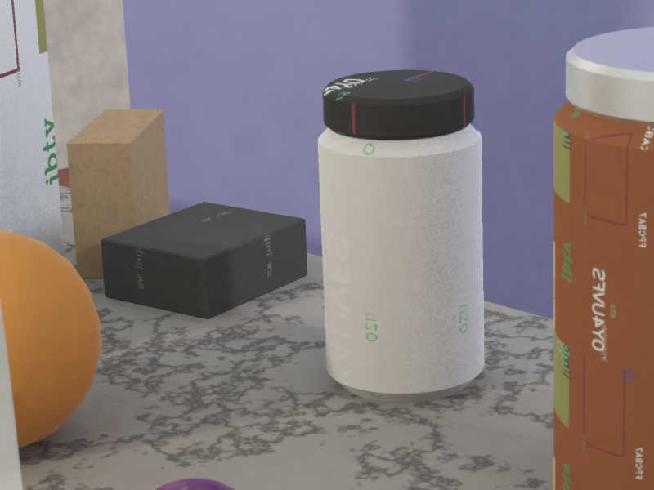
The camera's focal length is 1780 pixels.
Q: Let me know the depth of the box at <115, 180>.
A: about 80.0 centimetres
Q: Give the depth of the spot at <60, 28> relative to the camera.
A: about 390.8 centimetres
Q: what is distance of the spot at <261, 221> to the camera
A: about 79.7 centimetres
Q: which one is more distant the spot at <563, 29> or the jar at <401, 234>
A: the spot at <563, 29>
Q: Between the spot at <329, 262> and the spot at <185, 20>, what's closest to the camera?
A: the spot at <329, 262>
